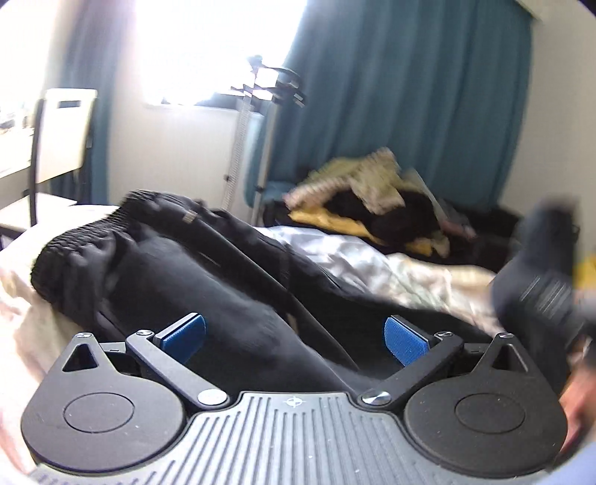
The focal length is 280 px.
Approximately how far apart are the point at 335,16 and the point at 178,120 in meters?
1.053

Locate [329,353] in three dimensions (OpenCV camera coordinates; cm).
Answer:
(3.8, 11.2, 28.5)

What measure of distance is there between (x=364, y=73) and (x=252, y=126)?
67.1 centimetres

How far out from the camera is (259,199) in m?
1.249

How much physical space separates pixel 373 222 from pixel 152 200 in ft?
3.132

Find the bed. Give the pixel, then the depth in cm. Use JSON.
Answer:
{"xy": [391, 272], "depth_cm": 50.6}

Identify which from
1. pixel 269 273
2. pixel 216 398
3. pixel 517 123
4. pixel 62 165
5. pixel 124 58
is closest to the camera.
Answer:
pixel 216 398

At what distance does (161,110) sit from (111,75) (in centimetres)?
43.0

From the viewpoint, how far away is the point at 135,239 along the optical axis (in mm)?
320

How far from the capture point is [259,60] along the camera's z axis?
3.200ft

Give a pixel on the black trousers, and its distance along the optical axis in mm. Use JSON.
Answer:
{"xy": [178, 269], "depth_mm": 263}

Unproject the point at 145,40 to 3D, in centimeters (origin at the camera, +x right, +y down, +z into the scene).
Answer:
(-88.4, -124.3, 113.7)

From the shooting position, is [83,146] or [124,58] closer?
[83,146]

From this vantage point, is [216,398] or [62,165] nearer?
[216,398]

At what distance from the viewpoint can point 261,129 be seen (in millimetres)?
1193

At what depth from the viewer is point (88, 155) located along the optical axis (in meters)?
1.257

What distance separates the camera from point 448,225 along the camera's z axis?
1277 mm

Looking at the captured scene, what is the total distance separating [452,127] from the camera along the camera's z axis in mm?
1375

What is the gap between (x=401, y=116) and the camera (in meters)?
1.357
